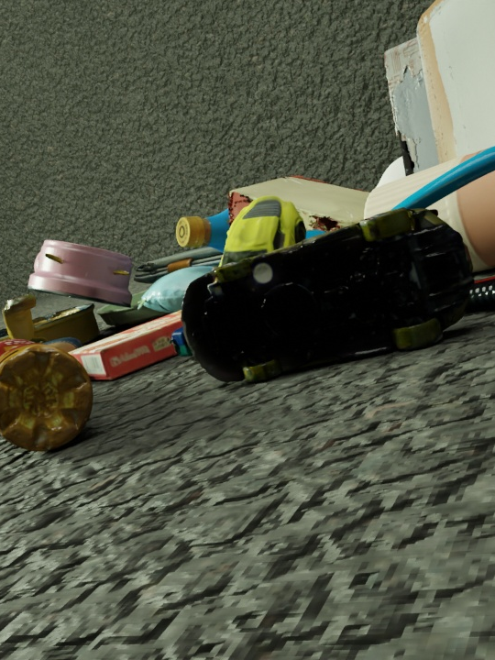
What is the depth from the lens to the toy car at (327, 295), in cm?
45.1
